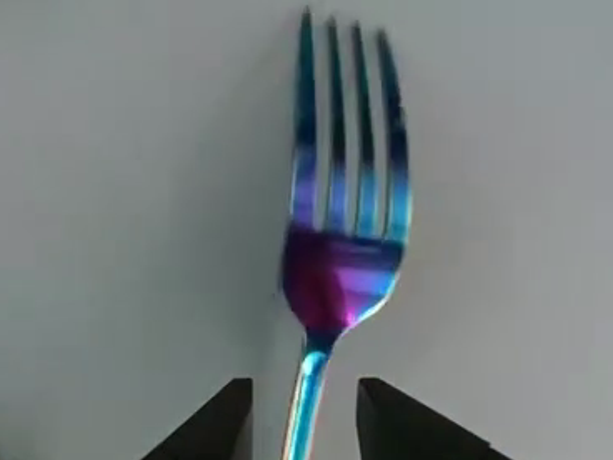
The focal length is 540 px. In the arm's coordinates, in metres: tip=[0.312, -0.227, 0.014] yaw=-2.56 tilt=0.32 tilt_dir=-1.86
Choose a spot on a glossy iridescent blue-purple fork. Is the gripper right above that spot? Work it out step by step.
Glossy iridescent blue-purple fork: at (345, 235)
Where the gripper would land: (270, 369)
Offset right in the image ~ 0.011 m
Offset up in the image ~ 0.033 m
Image right, in the arm's axes = (cos(yaw), sin(yaw)) = (cos(-2.56), sin(-2.56)) = (-0.836, -0.549)
Image up, in the arm's axes = (-sin(yaw), cos(yaw)) = (0.549, -0.836)
Move = offset right * image right + offset up * image up = 0.011 * (-0.836, -0.549) + 0.033 * (0.549, -0.836) = (0.009, -0.034) m
Target = tip + move = (0.312, -0.227) + (0.009, -0.034) = (0.321, -0.261) m
Length of the move = sqrt(0.009**2 + (-0.034)**2) = 0.035 m
Lined up (within 0.02 m)? 0.035 >= 0.02, so no
